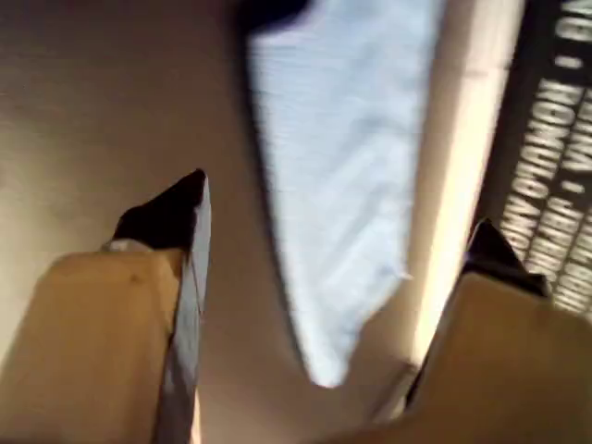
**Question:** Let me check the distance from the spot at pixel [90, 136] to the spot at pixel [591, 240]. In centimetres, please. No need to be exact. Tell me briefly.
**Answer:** 60 centimetres or so.

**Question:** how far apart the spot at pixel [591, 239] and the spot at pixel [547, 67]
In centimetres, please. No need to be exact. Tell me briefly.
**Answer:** roughly 22 centimetres

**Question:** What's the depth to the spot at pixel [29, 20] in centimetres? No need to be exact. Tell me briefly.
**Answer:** About 14 centimetres.

